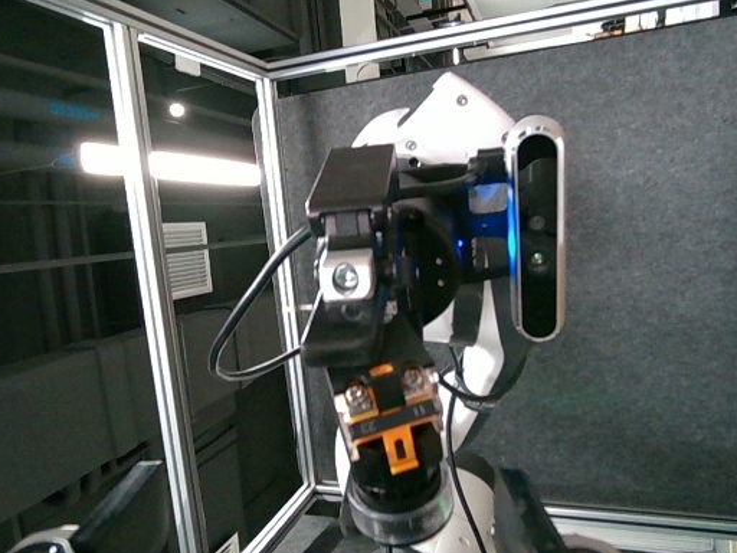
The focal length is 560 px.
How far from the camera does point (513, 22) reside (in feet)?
4.078

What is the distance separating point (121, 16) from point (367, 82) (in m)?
0.670

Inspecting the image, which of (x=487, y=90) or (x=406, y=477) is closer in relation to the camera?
(x=406, y=477)

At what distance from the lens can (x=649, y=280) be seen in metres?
1.291

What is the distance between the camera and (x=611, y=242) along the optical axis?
1315mm

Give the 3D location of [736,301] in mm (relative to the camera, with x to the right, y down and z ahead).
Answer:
(818, 56, 1224)

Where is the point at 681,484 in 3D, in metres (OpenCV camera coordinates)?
(0.745, 0.495, 1.309)

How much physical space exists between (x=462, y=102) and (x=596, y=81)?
1152 millimetres

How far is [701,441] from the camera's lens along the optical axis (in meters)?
1.282

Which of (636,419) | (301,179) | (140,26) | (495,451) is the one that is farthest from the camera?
(301,179)

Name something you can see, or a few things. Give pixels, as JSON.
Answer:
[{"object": "switch", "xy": [389, 429]}]

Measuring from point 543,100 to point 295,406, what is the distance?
1065mm

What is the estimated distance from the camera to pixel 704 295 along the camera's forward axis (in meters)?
1.249

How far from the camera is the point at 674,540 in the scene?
1.277m

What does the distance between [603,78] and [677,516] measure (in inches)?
40.68

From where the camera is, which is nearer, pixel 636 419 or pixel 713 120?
pixel 713 120

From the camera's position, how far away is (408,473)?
167 mm

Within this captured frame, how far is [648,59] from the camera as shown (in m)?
1.229
